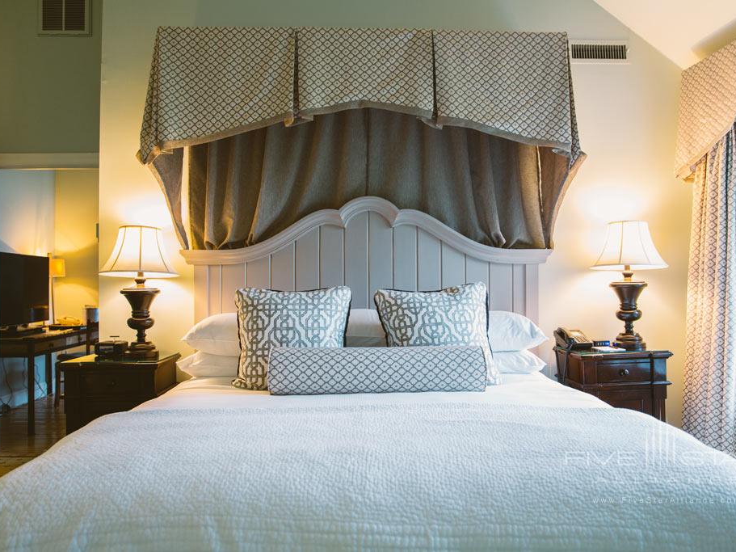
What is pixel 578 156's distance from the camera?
2640 mm

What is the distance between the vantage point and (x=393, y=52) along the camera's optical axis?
256 centimetres

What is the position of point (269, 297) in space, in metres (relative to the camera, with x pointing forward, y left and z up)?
(2.31, 0.42, -0.09)

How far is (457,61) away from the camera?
8.40 ft

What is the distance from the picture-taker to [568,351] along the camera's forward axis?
9.07 feet

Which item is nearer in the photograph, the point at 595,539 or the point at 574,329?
the point at 595,539

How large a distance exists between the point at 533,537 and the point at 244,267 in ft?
7.19

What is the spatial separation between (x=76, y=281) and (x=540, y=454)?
227 inches

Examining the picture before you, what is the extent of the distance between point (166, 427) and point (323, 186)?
1764mm

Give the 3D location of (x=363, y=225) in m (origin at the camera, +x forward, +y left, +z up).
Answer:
(2.91, 0.03, 0.28)

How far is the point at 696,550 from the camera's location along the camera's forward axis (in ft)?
3.43

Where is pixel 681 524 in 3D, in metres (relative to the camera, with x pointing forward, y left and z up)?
(1.07, -0.63, -0.50)

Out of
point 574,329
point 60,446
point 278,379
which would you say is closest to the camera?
point 60,446

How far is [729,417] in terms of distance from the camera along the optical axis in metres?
2.63

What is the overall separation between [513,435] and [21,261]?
16.1 feet

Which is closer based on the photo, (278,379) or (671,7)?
(278,379)

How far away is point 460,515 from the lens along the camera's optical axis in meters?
1.07

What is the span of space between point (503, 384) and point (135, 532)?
157 centimetres

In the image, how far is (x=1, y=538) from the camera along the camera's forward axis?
1050 mm

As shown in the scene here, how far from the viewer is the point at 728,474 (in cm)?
118

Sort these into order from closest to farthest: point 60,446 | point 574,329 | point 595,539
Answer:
1. point 595,539
2. point 60,446
3. point 574,329

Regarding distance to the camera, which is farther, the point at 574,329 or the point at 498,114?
the point at 574,329

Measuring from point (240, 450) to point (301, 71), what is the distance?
72.9 inches
